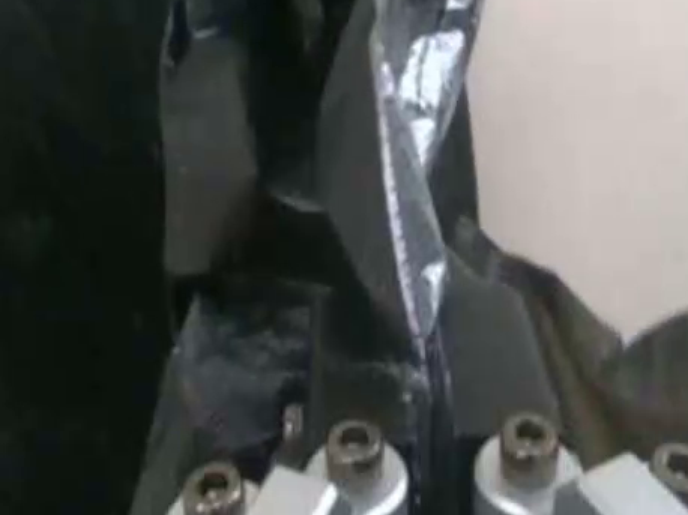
the spot at x=522, y=74 vs the spot at x=83, y=382 nearer camera ... the spot at x=83, y=382
the spot at x=588, y=249 range from camera ... 47.9 cm
the spot at x=132, y=129 camera depth ... 26.3 cm
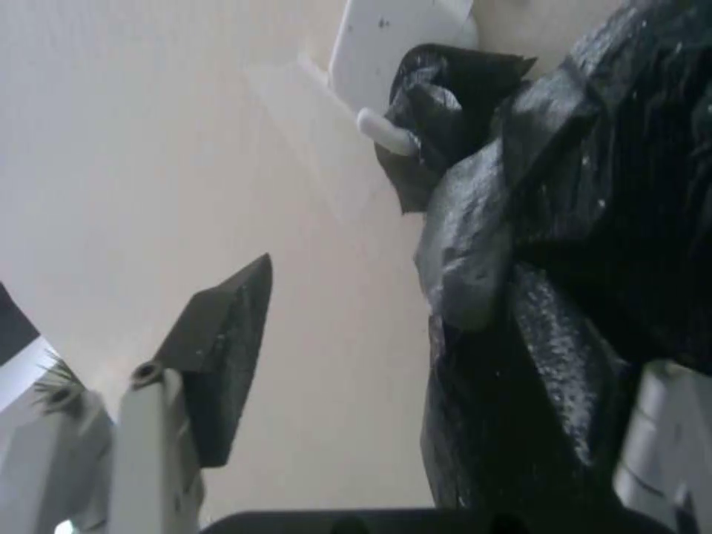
the spot at x=510, y=42 range from camera ... 13.2 cm
the spot at x=386, y=137 camera depth ... 12.3 cm
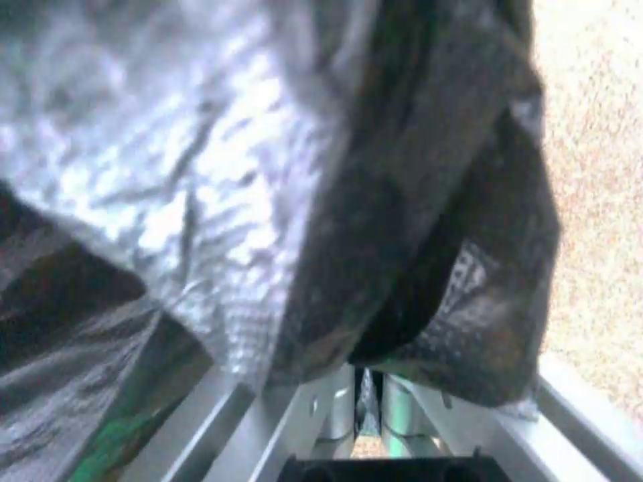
the spot at x=616, y=120 range from camera ... 27.5 cm
the spot at x=591, y=229 camera depth ... 27.0 cm
